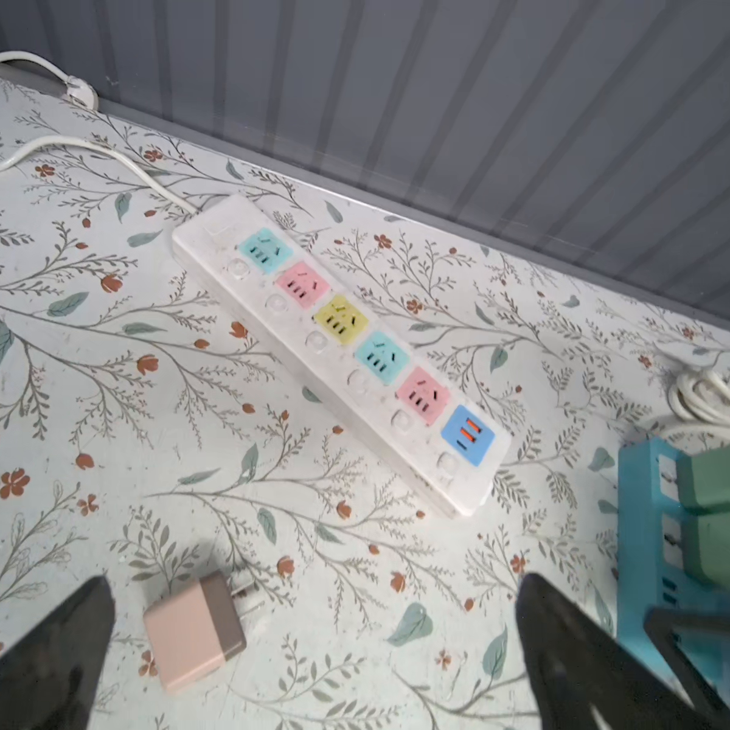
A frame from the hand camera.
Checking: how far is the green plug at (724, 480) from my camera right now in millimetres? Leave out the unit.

299

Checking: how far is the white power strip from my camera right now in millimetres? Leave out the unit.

301

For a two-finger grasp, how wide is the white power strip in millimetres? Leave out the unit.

79

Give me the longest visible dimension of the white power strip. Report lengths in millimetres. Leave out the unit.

299

